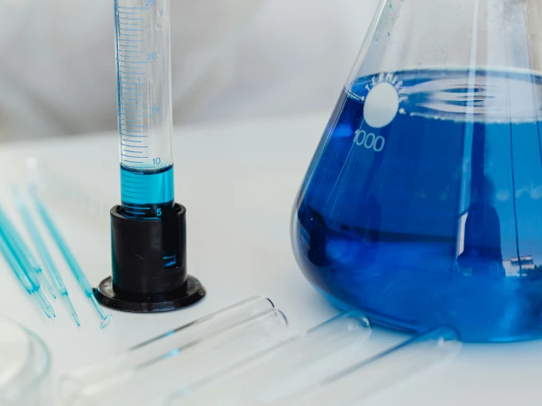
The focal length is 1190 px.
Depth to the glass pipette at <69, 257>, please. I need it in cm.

around 49.1 centimeters

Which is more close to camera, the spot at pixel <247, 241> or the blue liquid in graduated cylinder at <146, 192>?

the blue liquid in graduated cylinder at <146, 192>

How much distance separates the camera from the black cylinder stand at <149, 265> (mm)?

around 445 millimeters

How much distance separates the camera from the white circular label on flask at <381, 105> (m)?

around 0.415 meters

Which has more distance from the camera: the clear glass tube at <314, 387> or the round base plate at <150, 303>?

the round base plate

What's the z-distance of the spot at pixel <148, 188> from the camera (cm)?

around 44.3 centimeters

